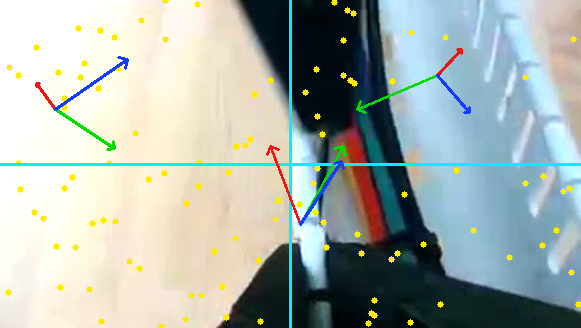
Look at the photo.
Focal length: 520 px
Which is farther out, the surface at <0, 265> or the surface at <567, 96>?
the surface at <0, 265>

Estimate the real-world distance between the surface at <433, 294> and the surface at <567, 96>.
165 millimetres

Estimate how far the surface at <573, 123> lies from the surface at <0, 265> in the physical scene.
244 millimetres

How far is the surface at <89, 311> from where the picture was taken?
207 millimetres

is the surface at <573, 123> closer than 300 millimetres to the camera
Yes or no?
yes

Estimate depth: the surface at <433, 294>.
62 millimetres

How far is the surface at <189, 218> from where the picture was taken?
215 millimetres

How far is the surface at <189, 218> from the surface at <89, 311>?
55 millimetres

